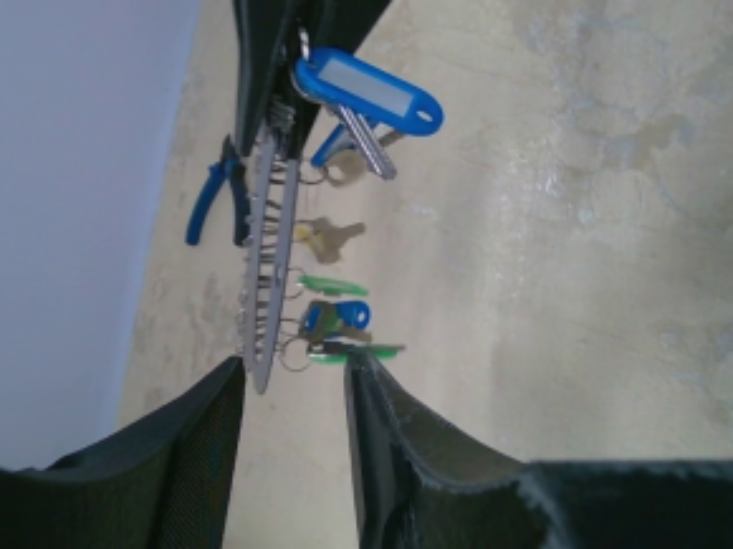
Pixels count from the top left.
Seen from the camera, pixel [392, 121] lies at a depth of 153 millimeters.
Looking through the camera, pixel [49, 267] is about 640 millimeters away.
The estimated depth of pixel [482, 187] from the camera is 382 millimeters.
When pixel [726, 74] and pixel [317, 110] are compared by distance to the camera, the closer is pixel [317, 110].
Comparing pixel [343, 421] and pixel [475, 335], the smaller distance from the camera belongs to pixel [475, 335].
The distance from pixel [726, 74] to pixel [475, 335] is 213 millimeters.
